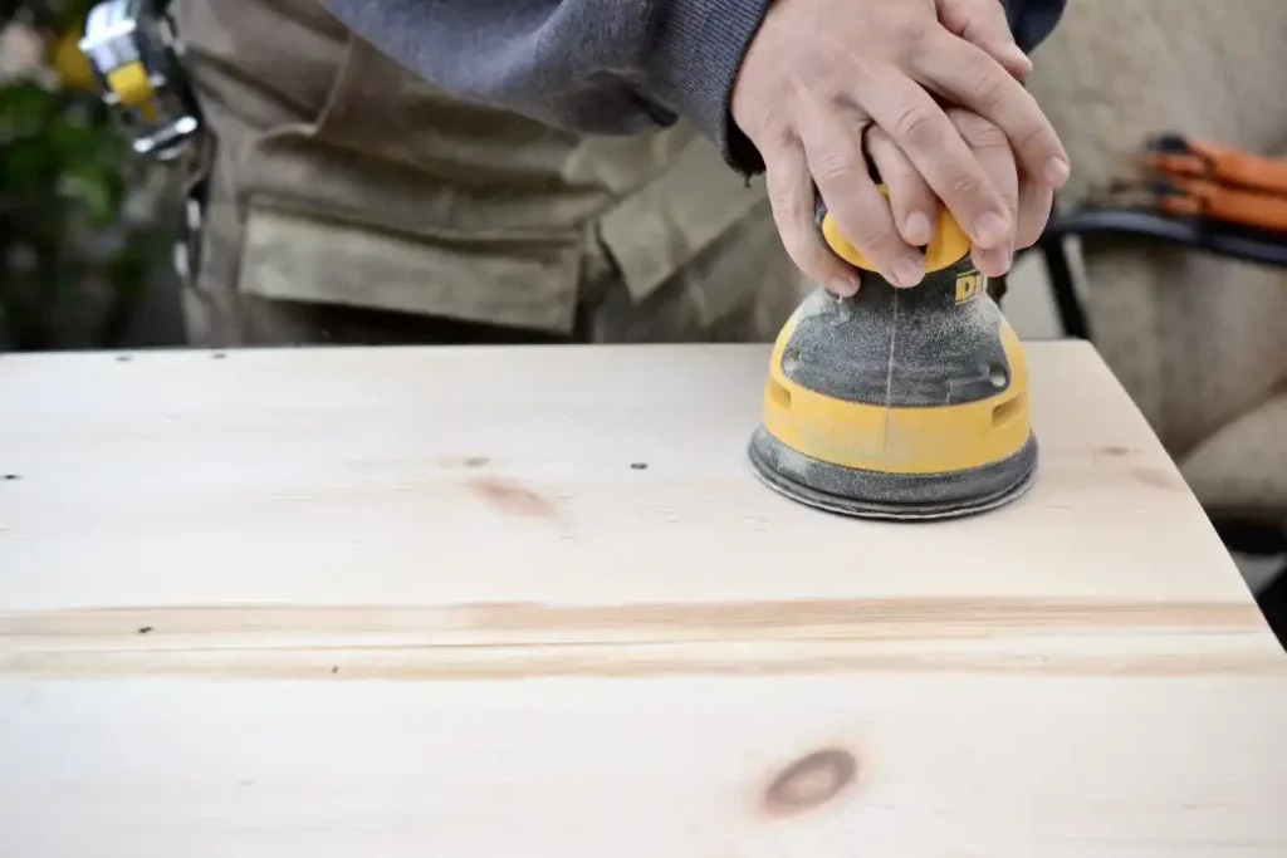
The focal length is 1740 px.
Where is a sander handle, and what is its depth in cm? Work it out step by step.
Position in the image: (934, 251)
Endpoints: (818, 231), (970, 246)
Span in the image = √((970 - 818)² + (246 - 231)²) = 153 px
Real span ≈ 6.5 cm
Distance from the camera = focal length × real span / span in the image = 1740 × 6.5 / 153 = 73.9 cm
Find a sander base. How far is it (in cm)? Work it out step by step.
Position in the image: (891, 486)
Endpoints: (757, 474), (1027, 489)
Span in the image = √((1027 - 757)² + (489 - 474)²) = 270 px
Real span ≈ 12.3 cm
Distance from the camera = focal length × real span / span in the image = 1740 × 12.3 / 270 = 79.3 cm
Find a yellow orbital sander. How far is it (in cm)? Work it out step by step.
Position in the image: (900, 392)
Endpoints: (794, 498), (989, 298)
Span in the image = √((989 - 794)² + (498 - 298)²) = 279 px
Real span ≈ 12.7 cm
Distance from the camera = focal length × real span / span in the image = 1740 × 12.7 / 279 = 79.2 cm
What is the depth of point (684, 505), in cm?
80.8
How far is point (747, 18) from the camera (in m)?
0.791
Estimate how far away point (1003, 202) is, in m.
0.725
